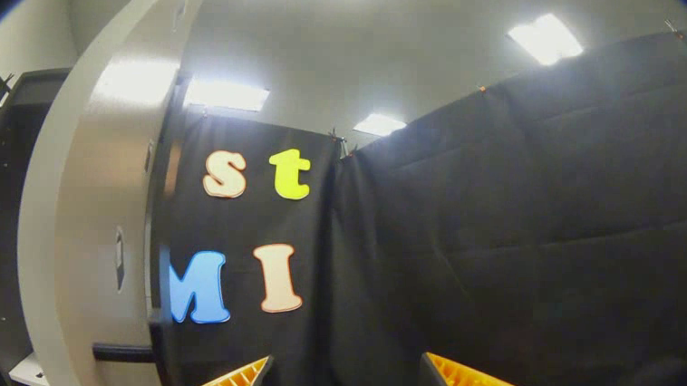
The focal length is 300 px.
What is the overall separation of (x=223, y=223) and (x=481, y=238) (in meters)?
0.82

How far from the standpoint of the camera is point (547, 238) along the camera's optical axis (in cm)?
53.1

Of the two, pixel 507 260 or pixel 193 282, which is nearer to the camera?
pixel 507 260

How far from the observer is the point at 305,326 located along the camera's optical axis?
929 mm

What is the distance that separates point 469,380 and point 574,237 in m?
0.58

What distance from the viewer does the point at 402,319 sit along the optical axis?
0.77 m

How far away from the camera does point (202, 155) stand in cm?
102.7

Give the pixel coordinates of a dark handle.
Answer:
(122,352)

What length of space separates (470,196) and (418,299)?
0.36m

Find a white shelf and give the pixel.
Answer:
[31,371]

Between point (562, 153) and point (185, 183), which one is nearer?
point (562, 153)

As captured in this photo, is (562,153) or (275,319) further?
(275,319)

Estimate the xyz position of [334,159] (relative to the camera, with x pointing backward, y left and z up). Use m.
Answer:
(-1.287, 0.038, 0.167)

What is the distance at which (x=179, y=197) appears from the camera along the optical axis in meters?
0.93

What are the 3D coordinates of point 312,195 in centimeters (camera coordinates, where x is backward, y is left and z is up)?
(-117.2, 12.4, -0.9)

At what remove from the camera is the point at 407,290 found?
2.617ft

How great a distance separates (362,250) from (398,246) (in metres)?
0.16

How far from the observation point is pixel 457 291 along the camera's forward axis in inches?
26.41

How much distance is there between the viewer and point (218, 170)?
3.406 ft
